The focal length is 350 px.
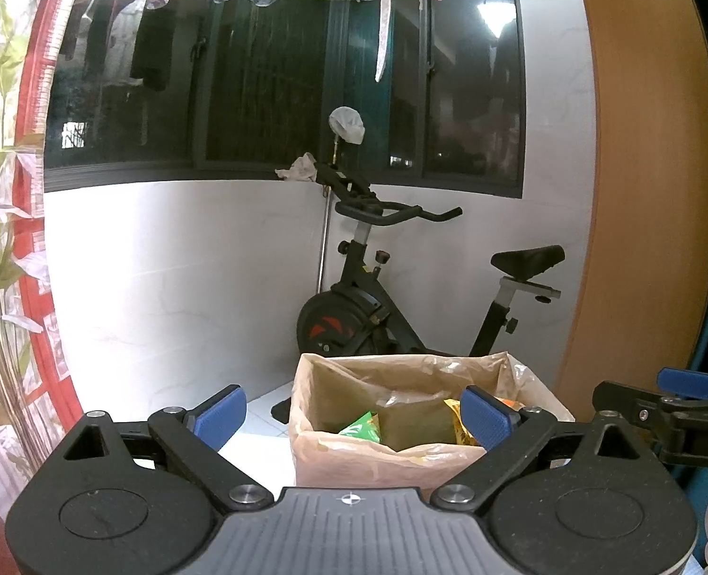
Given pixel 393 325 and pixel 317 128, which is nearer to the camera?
pixel 393 325

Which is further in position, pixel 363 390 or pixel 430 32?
pixel 430 32

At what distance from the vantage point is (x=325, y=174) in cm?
128.7

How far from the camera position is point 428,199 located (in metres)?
1.418

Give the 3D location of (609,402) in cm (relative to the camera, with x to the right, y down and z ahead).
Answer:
(15.0, 6.5, 15.8)

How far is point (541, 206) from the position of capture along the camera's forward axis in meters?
1.155

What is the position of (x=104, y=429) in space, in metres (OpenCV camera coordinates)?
(-0.066, 0.037, 0.071)

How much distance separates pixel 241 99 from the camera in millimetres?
1348

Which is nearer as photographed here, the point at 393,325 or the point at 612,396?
the point at 612,396

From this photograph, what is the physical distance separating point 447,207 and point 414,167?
311 mm

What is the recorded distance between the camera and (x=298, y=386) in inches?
15.25

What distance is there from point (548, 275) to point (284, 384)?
1.297 metres

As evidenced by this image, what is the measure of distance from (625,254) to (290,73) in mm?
1645

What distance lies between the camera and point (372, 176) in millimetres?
1665

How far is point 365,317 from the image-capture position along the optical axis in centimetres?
133.8

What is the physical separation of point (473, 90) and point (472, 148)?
270mm

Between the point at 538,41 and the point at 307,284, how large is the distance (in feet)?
4.995

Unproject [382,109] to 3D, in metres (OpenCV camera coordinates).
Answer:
(0.146, -0.916, 1.650)

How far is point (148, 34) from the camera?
3.029 ft

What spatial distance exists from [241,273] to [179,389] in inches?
20.81

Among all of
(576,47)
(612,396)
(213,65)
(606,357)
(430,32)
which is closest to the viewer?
(612,396)

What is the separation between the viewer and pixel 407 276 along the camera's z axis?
1555 millimetres

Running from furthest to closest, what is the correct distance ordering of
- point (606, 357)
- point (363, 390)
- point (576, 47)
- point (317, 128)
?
point (317, 128)
point (576, 47)
point (606, 357)
point (363, 390)
